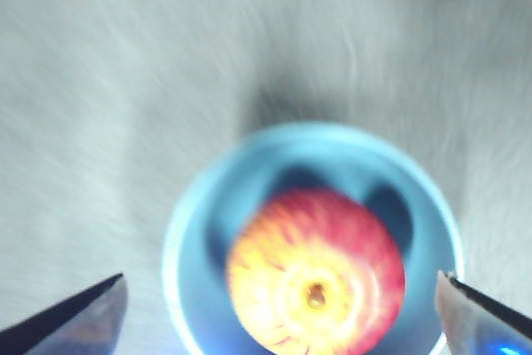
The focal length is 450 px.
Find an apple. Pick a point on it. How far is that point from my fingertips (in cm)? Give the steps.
Where the fingertips would meet: at (287, 285), depth ≈ 13.4 cm
Apple: at (318, 276), depth ≈ 18.0 cm
Forward = object depth − fingertip depth = 18.0 − 13.4 = 4.6 cm
Right of the fingertips ≈ 1.2 cm
Down from the fingertips ≈ 0.5 cm
Distance = √(forward² + right² + down²) = √(4.6² + 1.2² + 0.5²) = 4.8 cm
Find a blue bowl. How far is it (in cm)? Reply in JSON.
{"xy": [191, 290], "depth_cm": 20.1}
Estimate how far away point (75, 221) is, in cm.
24.6
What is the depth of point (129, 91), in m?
0.24
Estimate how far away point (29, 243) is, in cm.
24.8
